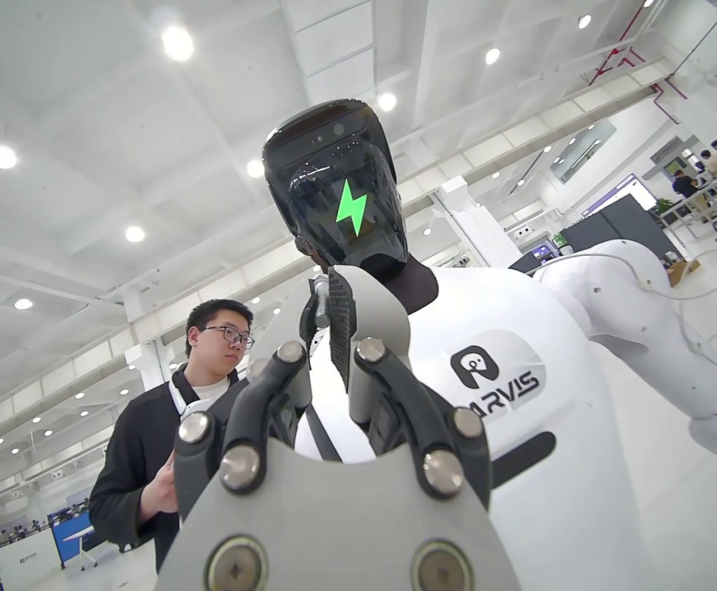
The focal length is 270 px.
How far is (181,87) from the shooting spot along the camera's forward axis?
107.89 inches

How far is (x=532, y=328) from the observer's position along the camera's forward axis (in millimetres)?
218

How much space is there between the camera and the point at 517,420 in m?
0.186

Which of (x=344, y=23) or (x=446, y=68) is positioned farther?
(x=446, y=68)

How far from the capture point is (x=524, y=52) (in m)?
3.801

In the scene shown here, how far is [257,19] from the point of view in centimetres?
249.9

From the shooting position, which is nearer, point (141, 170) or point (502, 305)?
point (502, 305)

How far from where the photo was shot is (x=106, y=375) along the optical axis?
15.635 ft

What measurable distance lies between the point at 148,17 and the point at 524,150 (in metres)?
5.544

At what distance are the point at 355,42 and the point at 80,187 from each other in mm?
3746

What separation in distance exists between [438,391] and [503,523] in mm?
111

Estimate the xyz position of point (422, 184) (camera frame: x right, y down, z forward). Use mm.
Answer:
(1394, -1844, 4778)

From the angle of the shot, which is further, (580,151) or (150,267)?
(580,151)

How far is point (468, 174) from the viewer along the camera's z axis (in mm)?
4697

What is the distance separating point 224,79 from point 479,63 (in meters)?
3.614

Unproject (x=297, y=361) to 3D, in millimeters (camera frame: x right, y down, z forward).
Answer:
(-15, 23, 83)

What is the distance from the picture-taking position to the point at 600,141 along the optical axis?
4.863 meters

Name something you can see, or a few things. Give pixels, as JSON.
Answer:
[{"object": "small metal pin", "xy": [322, 305]}]
